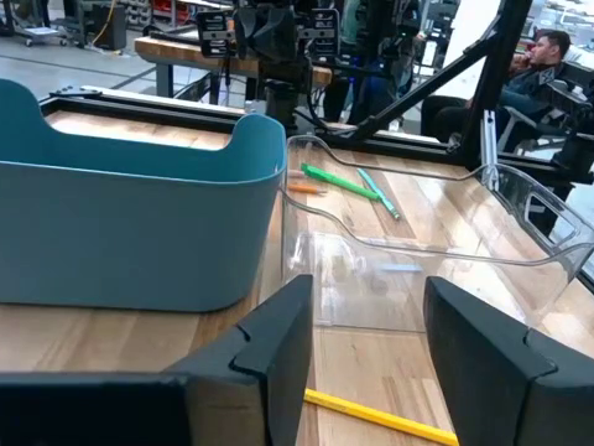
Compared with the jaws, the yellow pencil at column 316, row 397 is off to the left.
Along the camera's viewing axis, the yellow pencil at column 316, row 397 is 26 cm out.
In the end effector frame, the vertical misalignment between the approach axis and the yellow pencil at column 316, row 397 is 14 cm down.
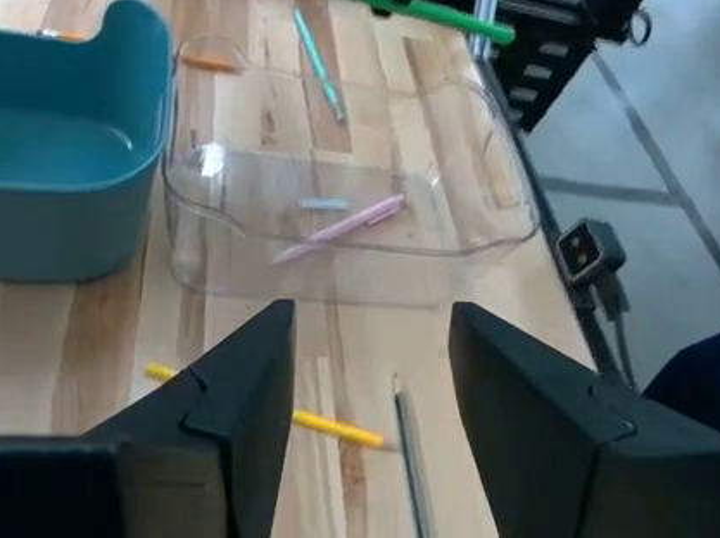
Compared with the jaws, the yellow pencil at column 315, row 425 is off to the left.
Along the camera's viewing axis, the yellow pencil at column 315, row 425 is 37 cm out.
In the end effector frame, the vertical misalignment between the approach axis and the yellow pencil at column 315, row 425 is 19 cm down.
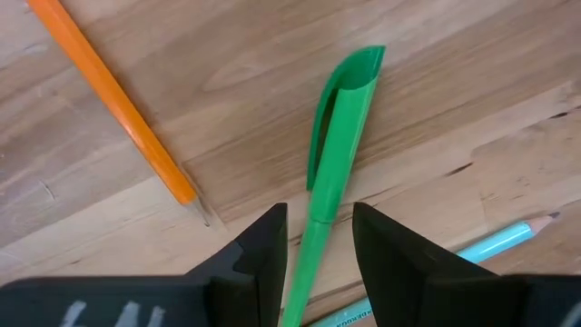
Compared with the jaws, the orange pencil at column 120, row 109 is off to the left.
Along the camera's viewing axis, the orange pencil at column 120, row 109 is 10 cm out.
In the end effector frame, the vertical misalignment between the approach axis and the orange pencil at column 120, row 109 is 4 cm up.
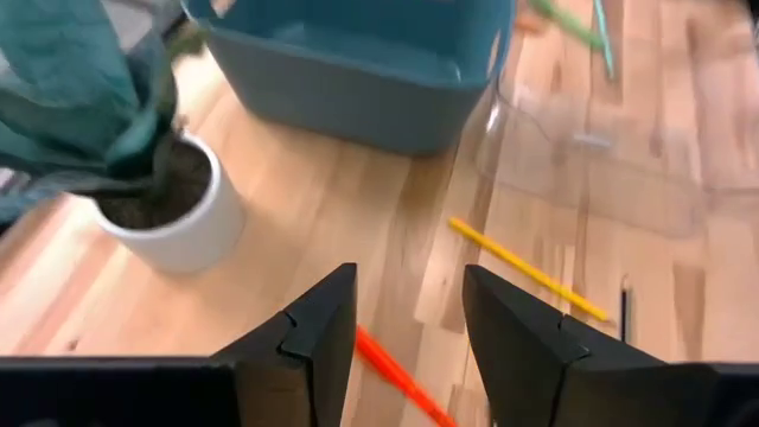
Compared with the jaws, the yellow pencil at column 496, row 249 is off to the right.
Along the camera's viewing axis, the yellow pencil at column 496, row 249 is 36 cm out.
